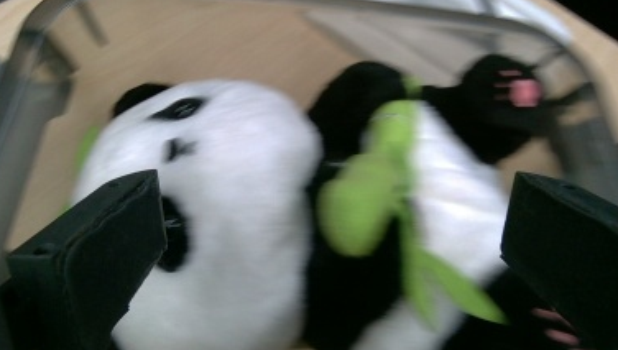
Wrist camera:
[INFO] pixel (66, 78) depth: 0.142 meters
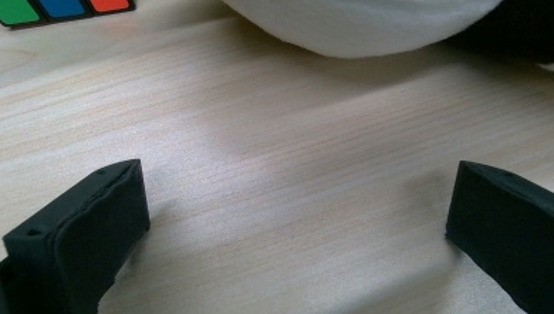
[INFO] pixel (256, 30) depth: 0.133 meters
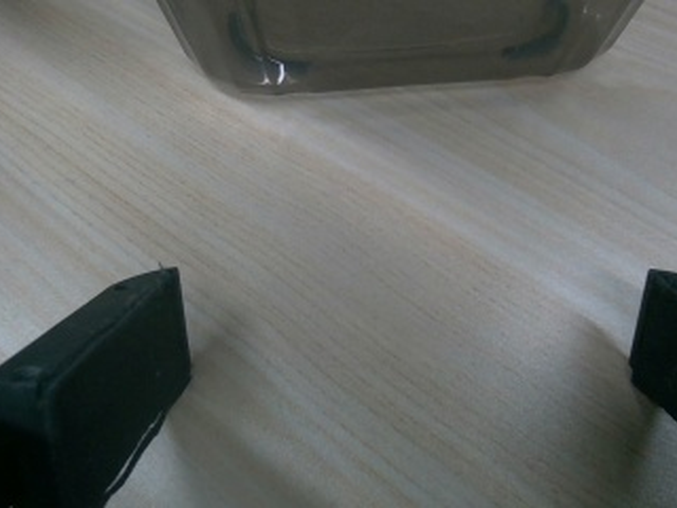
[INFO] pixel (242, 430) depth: 0.092 meters
